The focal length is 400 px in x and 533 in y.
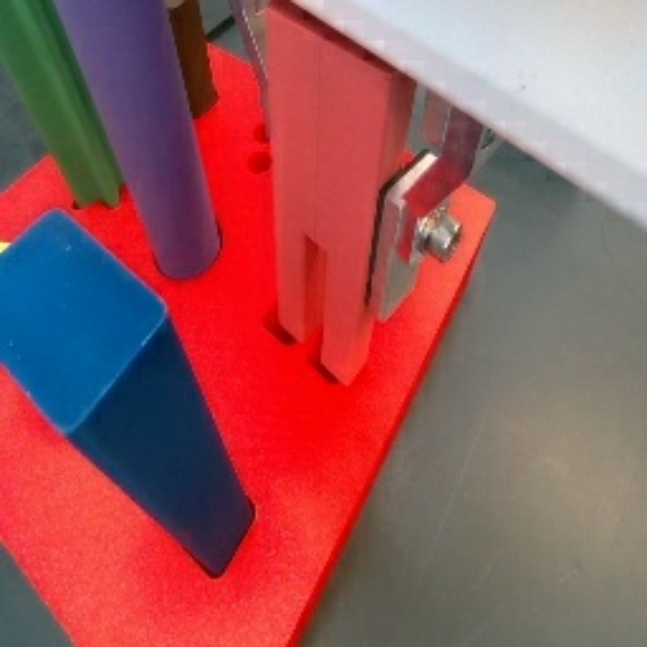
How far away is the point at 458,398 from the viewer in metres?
0.221

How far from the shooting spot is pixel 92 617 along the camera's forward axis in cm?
13.4

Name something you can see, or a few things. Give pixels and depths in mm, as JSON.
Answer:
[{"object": "red board", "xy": [352, 519], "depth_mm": 161}]

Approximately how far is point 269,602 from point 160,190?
0.405ft

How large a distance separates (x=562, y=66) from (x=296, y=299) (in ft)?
0.360

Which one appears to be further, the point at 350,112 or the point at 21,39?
the point at 21,39

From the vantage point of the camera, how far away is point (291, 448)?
159 millimetres

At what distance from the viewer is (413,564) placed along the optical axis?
186 mm

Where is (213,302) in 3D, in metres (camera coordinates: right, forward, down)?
(-0.049, 0.189, -0.009)

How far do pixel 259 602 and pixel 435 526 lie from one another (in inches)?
3.82

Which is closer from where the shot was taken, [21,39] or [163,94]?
[163,94]

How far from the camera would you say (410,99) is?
100 mm

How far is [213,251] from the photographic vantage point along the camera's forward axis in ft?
0.640

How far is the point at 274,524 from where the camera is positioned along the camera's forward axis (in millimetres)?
147

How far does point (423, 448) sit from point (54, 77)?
217mm

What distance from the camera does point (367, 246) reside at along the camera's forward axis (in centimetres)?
11.9

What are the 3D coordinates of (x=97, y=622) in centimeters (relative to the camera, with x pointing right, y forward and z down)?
(-7.5, 13.4, 7.6)

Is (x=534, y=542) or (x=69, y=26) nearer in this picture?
(x=69, y=26)
